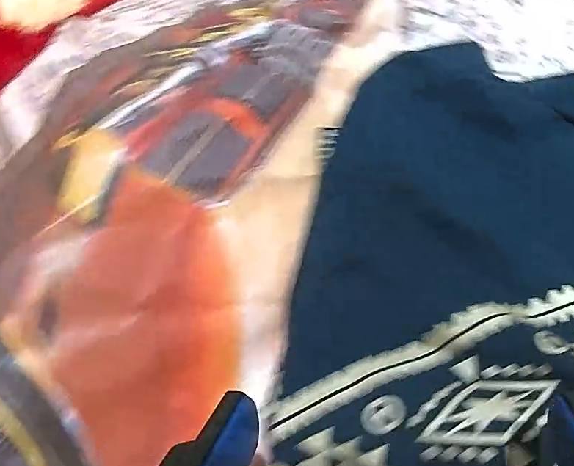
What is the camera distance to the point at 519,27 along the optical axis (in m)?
0.27

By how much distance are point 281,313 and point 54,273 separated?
0.10 meters

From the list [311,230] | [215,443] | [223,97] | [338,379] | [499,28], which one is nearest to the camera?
[215,443]

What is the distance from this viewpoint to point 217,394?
180mm

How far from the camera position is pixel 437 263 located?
0.533 feet

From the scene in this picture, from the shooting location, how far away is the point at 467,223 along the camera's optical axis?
0.17 m

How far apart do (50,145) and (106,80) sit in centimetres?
4.4

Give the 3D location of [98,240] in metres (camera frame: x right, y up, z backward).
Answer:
(-0.079, -0.001, -0.176)

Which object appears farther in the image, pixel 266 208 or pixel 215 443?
pixel 266 208

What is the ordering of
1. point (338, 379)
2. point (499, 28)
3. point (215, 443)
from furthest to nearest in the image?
point (499, 28) > point (338, 379) > point (215, 443)

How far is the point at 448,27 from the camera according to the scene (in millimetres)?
284

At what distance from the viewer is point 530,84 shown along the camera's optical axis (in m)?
0.23

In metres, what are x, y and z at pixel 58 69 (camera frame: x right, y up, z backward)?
(-0.128, 0.088, -0.210)

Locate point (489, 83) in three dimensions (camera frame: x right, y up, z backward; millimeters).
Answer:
(100, 80, -208)

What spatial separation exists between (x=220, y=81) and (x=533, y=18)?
222 mm

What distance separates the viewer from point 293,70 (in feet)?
0.89

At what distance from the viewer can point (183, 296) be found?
0.19 metres

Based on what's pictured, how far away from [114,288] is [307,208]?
0.10 meters

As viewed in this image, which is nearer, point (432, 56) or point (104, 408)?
point (104, 408)

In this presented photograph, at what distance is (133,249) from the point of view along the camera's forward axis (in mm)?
181

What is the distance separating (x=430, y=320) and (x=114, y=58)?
205mm

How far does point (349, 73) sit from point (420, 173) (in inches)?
5.02
